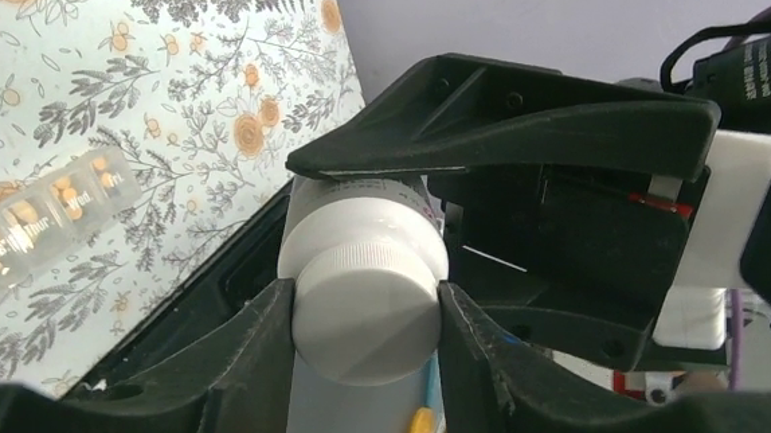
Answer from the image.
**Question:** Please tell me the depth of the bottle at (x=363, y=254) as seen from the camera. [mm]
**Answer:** around 129 mm

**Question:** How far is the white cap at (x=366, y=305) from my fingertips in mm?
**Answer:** around 20 mm

